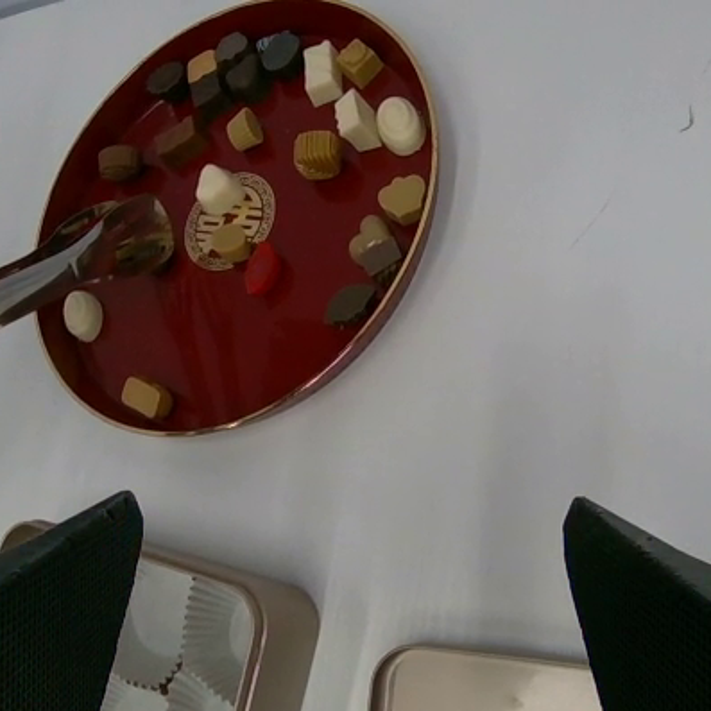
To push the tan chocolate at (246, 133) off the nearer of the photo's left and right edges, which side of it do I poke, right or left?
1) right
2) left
1

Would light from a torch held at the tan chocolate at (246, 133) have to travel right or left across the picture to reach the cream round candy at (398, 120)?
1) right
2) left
1

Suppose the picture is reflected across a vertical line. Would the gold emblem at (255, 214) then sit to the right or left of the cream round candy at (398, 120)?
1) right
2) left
1

